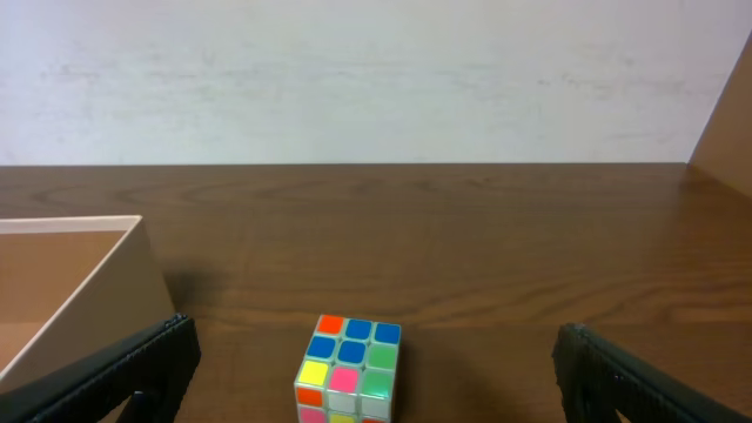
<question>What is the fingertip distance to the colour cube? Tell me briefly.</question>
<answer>The gap is 0.140 m.</answer>
